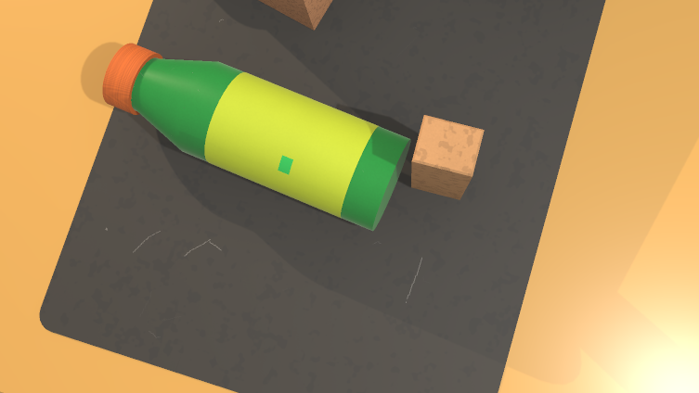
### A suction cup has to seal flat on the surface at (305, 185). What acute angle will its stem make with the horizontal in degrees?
around 42 degrees

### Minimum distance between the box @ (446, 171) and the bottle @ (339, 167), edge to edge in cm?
around 0.5cm

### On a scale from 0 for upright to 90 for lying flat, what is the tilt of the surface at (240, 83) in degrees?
around 51 degrees

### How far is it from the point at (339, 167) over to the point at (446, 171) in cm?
around 5.0cm

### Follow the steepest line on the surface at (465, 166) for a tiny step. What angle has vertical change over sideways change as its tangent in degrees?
around 0 degrees

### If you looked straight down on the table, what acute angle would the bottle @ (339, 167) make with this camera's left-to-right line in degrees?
around 23 degrees

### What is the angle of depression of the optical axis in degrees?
around 82 degrees

